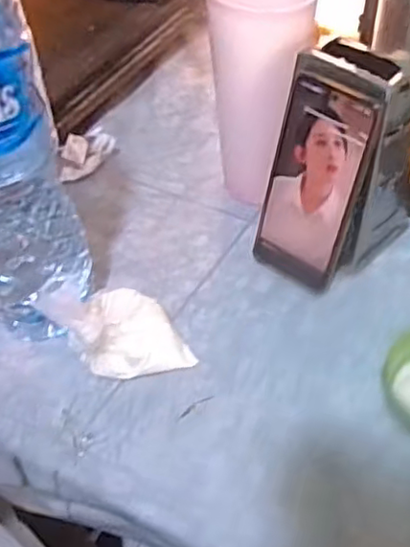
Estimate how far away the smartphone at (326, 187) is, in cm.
50.8
